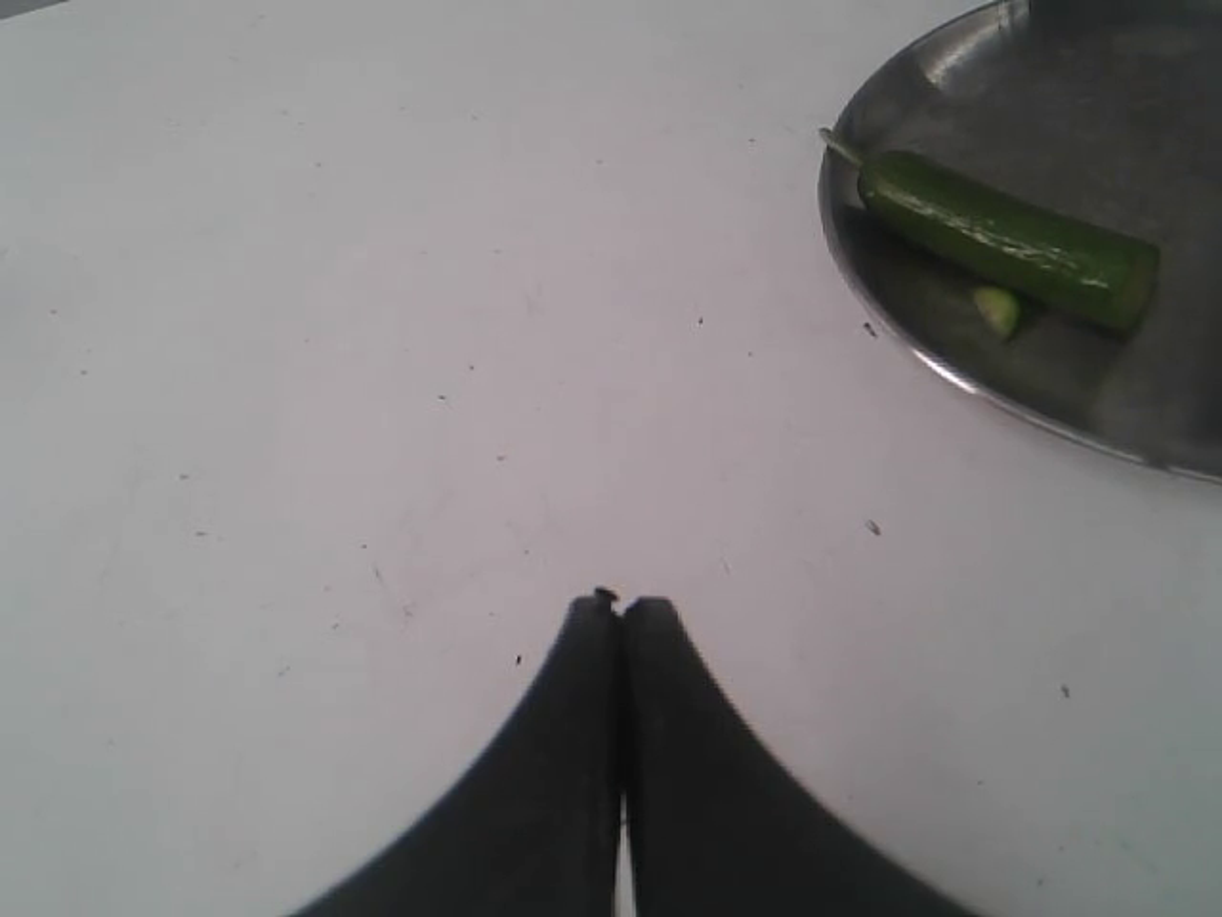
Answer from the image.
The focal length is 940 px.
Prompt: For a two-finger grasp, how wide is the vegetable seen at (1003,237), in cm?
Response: roughly 2.5cm

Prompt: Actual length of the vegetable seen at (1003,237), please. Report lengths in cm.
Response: It's 9.5cm long.

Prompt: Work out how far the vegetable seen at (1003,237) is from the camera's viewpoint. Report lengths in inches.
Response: The vegetable seen at (1003,237) sits about 11.0in away.

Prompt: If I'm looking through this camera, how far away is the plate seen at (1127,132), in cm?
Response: About 33.8cm.

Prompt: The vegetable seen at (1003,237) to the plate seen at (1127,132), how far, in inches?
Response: 4.0in

